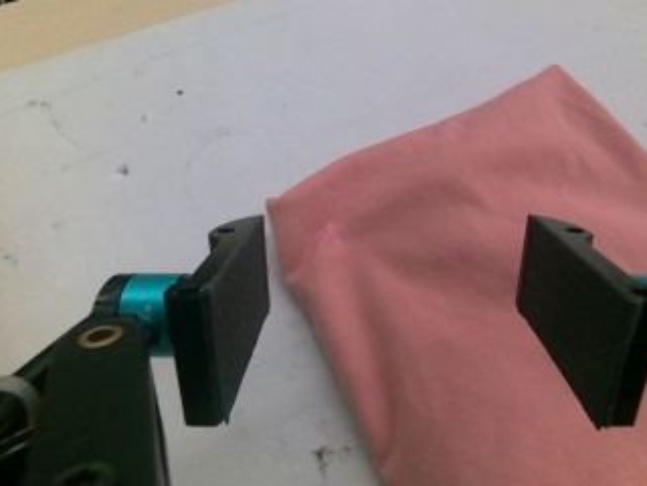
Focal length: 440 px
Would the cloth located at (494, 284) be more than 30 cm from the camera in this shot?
No.

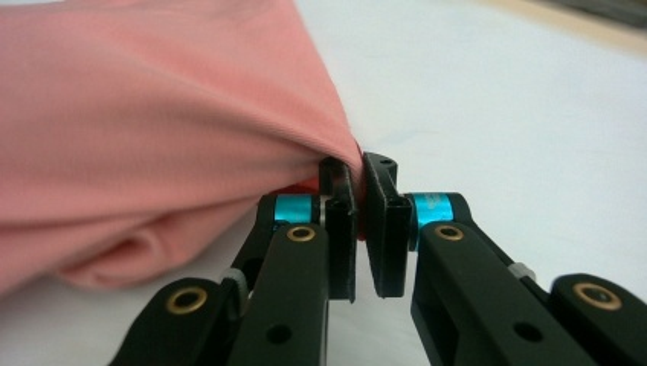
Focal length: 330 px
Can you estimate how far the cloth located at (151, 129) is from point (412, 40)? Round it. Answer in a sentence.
The straight-line distance between point (412, 40) and the cloth located at (151, 129) is 18 cm.

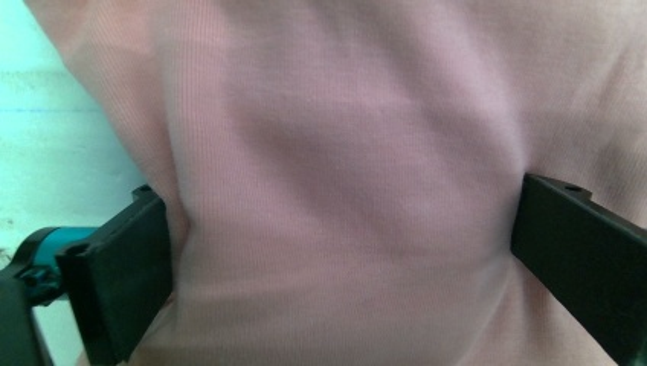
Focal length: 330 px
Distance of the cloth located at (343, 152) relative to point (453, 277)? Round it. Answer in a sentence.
Going straight from point (453, 277) to the cloth located at (343, 152) covers 5 cm.

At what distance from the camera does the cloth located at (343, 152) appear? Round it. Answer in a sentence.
The distance from the camera to the cloth located at (343, 152) is 8 cm.

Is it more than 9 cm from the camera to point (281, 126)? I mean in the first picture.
Yes.

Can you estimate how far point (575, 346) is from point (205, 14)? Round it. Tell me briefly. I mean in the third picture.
Point (205, 14) and point (575, 346) are 13 cm apart.

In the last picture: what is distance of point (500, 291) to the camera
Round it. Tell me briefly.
The distance between the lens and point (500, 291) is 9 cm.

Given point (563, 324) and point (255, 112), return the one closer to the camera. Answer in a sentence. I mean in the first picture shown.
Looking at point (563, 324) and point (255, 112), what sits nearer the lens is point (563, 324).

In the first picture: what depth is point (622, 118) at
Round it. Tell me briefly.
Point (622, 118) is at a depth of 22 cm.

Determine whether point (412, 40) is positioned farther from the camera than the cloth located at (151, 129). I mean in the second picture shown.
Yes.

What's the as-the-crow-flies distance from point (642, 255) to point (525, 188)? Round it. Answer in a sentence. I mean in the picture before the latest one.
Point (525, 188) lies at a distance from point (642, 255) of about 5 cm.

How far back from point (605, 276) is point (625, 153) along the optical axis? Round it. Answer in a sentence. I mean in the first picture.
Along the optical axis, point (625, 153) lies beyond point (605, 276) by 13 cm.

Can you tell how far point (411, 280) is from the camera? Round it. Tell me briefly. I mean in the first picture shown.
Point (411, 280) has a depth from the camera of 18 cm.

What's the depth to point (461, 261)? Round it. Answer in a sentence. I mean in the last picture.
The distance between the camera and point (461, 261) comes out to 9 cm.

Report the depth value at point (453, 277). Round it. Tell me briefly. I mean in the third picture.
The scene depth at point (453, 277) is 9 cm.

